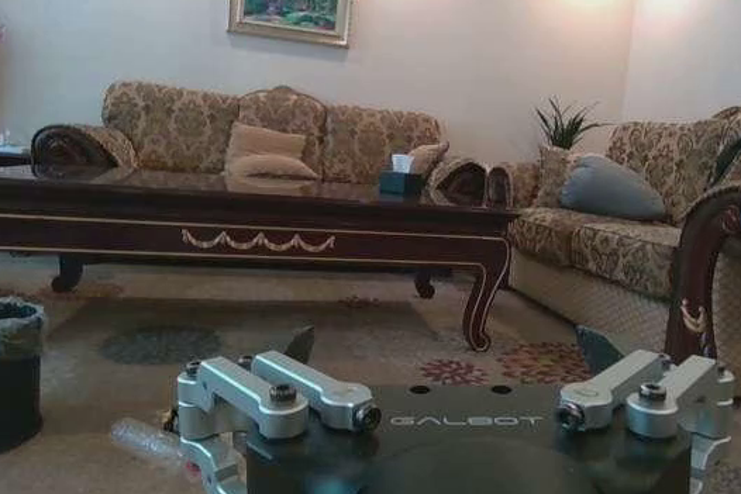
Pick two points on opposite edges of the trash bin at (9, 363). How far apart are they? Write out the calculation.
True size ≈ 32.3 cm
Edges: (9, 299), (9, 448)
Size in pixels = 448 - 299 = 149 px
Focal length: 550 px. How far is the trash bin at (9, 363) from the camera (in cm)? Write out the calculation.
Depth = focal length × true size / size in pixels = 550 × 32.3 / 149 = 119.2 cm
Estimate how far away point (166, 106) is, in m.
3.29
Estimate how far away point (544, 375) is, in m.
1.78
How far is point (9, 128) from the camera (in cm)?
330.4
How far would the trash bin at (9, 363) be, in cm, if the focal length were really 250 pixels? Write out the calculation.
Depth = focal length × true size / size in pixels = 250 × 32.3 / 149 = 54.2 cm
